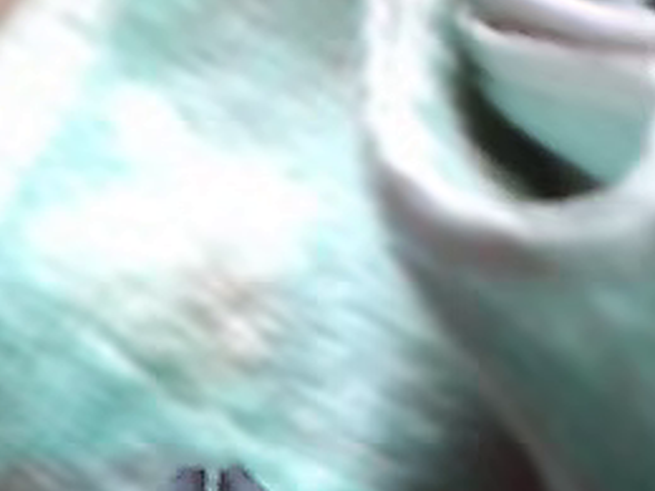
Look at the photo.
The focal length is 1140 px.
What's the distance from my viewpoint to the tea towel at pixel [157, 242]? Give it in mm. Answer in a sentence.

It's about 142 mm away.

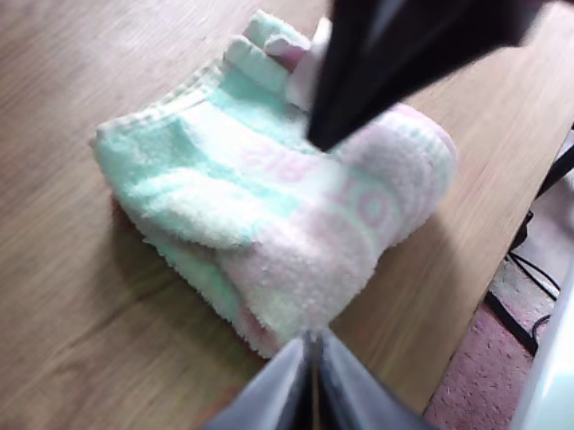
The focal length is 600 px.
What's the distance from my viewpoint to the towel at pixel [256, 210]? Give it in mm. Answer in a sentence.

It's about 229 mm away.

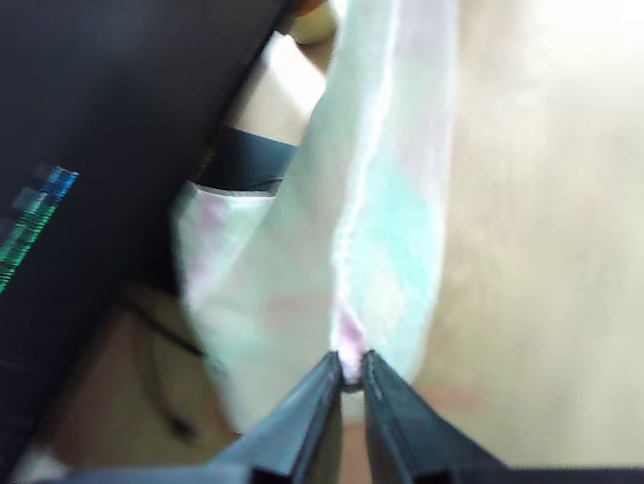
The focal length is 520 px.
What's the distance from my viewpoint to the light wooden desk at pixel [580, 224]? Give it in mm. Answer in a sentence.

It's about 412 mm away.

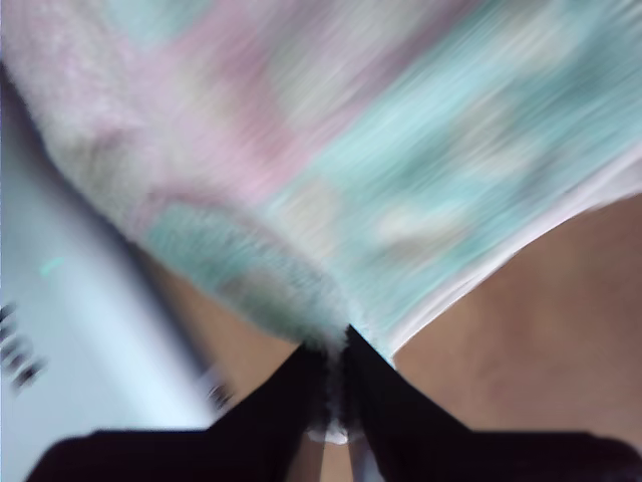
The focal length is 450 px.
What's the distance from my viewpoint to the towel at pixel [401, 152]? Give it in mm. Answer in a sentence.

It's about 186 mm away.

